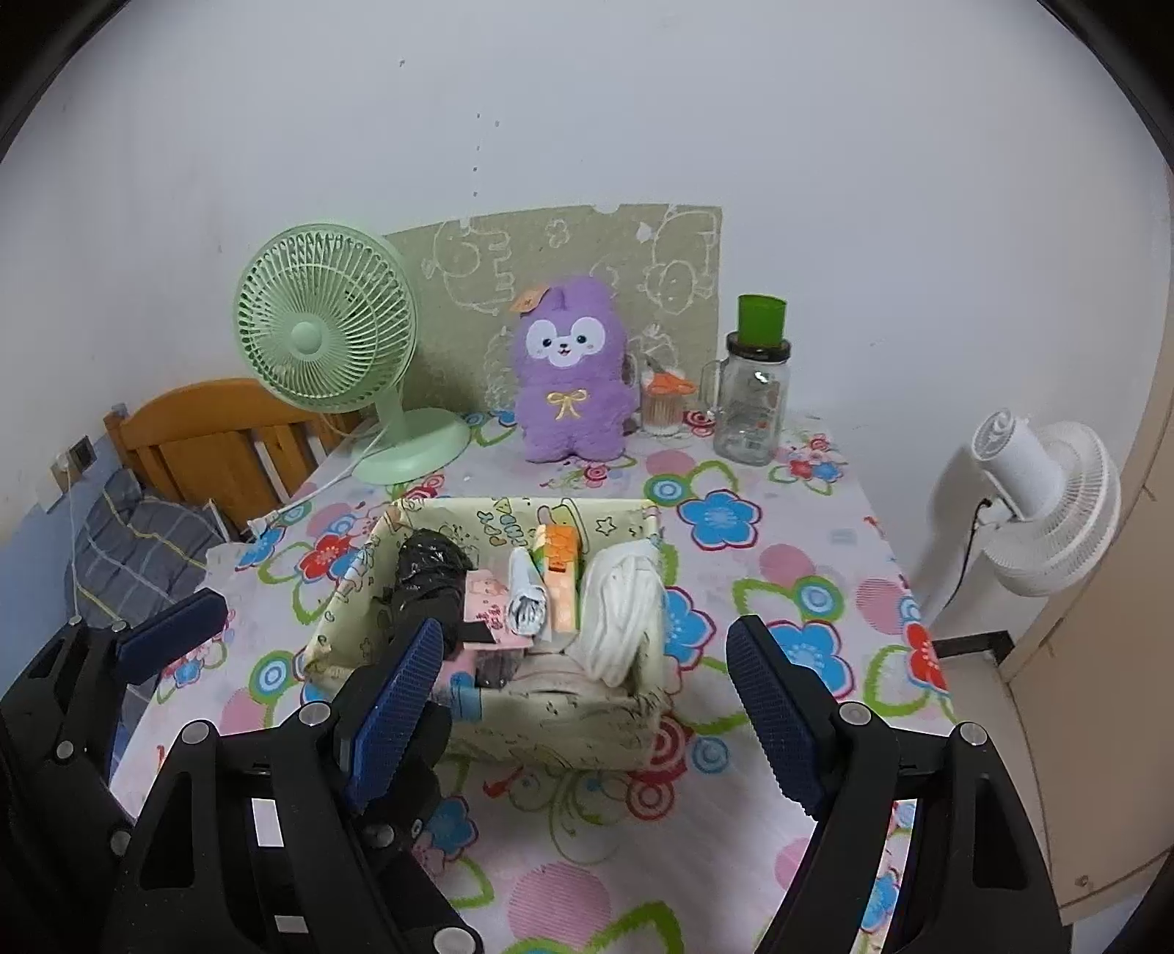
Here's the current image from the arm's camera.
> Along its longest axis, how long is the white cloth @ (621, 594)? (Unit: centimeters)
7.5 centimeters end to end.
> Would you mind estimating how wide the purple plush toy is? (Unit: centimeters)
It measures about 12.4 centimeters.
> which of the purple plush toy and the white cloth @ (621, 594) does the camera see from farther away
The purple plush toy, it's more distant.
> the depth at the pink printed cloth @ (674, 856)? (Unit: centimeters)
Approximately 19.8 centimeters.
